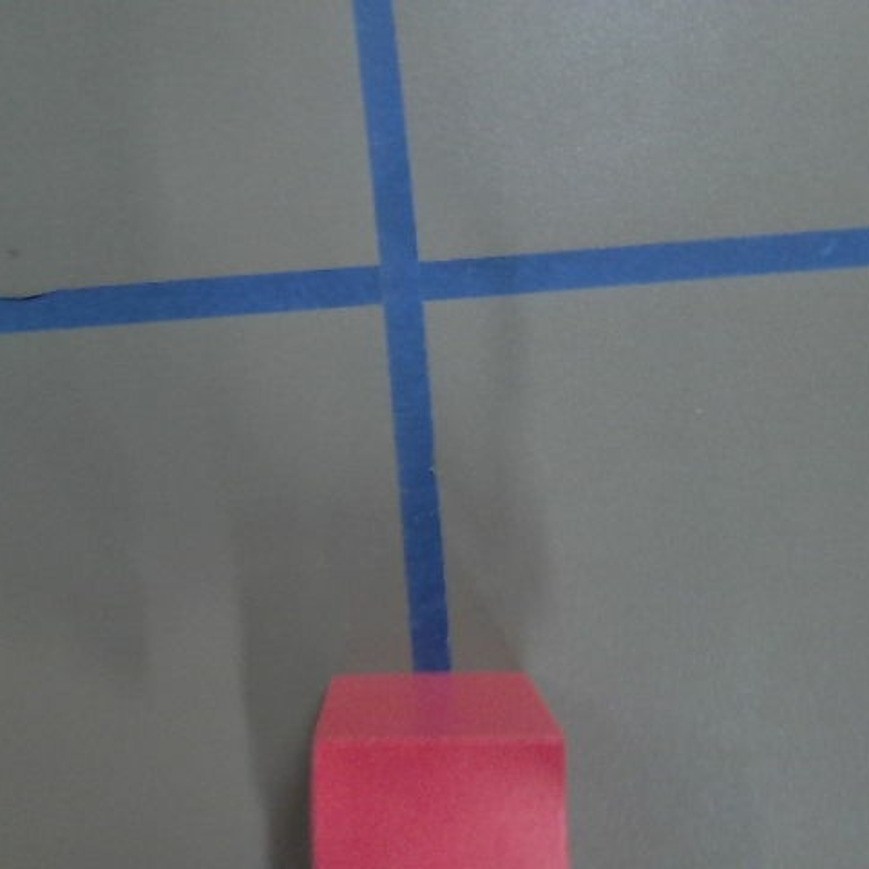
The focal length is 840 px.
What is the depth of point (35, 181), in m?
0.223
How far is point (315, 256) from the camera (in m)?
0.224
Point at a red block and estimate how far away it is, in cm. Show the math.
Location: (440, 770)
Edge pixels: (314, 771), (563, 771)
Size in pixels = 563 - 314 = 249 px
Physical size: about 4.9 cm
Depth = focal length * physical size / size in pixels = 840 * 4.9 / 249 = 16.5 cm
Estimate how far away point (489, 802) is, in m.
0.163
